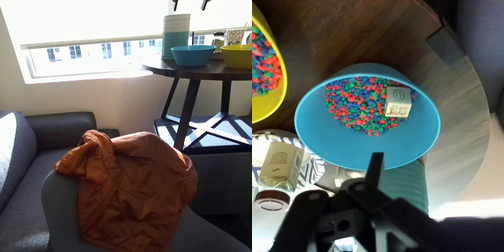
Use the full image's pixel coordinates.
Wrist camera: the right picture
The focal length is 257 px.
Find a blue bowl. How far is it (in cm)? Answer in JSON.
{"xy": [338, 143], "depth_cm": 36.7}
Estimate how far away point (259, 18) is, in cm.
22.4
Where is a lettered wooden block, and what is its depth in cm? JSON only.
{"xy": [398, 102], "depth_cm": 31.9}
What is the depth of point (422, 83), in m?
0.350
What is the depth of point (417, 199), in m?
0.422
